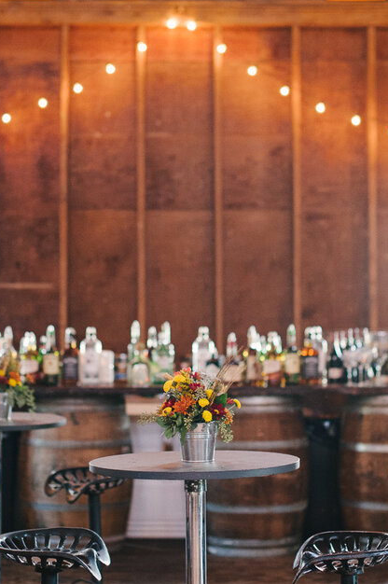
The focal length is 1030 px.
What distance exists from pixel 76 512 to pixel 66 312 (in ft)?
10.3

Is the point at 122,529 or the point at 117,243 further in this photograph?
the point at 117,243

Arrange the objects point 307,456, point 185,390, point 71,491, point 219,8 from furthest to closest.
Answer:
point 219,8
point 307,456
point 71,491
point 185,390

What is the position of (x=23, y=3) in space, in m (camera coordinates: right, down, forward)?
(-1.44, -2.45, 8.65)

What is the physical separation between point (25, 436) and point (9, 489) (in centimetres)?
47

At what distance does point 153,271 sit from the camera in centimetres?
885

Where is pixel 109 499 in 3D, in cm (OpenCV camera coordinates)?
(-49, 119, 598)

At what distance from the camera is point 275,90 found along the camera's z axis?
29.0 feet

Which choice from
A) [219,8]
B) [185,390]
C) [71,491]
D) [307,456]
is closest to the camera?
[185,390]

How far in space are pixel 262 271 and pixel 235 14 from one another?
2.20 m

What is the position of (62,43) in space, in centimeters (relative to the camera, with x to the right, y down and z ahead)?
(-111, -211, 870)

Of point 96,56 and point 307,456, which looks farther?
point 96,56

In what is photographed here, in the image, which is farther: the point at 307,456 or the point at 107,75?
the point at 107,75

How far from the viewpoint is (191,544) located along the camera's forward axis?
10.2ft

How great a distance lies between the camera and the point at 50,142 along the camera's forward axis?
8763 mm

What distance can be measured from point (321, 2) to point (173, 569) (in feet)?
16.9

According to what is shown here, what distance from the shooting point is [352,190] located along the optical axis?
29.1 ft

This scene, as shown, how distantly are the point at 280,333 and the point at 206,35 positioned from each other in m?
2.64

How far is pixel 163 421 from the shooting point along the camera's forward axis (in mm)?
3208

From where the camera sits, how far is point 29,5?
866 centimetres

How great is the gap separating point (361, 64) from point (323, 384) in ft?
12.4

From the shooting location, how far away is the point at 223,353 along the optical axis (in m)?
8.79

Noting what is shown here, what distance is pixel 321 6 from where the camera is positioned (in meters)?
8.76
